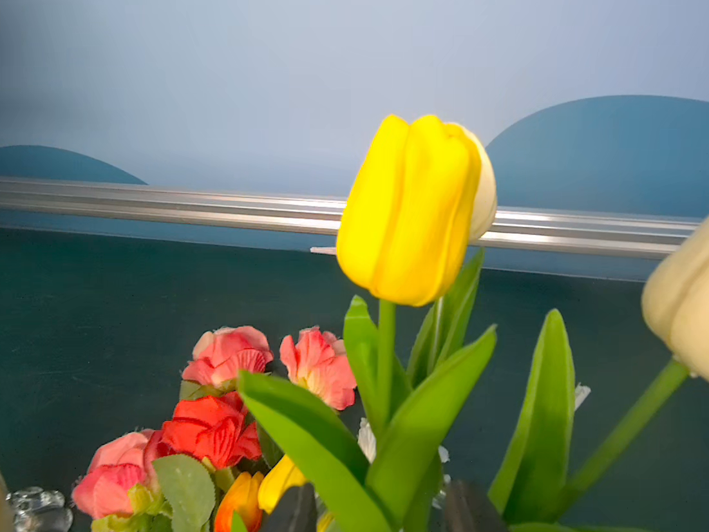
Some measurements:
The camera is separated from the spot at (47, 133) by 56cm.
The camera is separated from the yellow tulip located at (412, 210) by 12cm.
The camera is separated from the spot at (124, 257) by 60cm.
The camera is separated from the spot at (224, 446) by 34cm.
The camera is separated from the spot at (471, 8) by 36cm.
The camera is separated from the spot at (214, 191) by 53cm.
